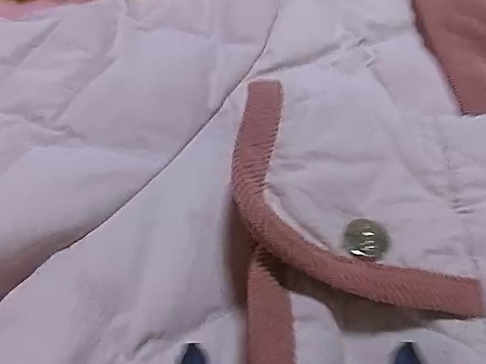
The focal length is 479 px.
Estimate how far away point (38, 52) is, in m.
0.171
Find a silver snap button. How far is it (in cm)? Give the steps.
Location: (364, 238)
Edges: (343, 232), (388, 247)
Span in the image = √((388 − 343)² + (247 − 232)²) = 47 px
Real span ≈ 1.4 cm
Depth = focal length × real span / span in the image = 479 × 1.4 / 47 = 14.3 cm
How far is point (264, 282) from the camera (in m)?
0.130
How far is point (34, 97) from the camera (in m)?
0.162
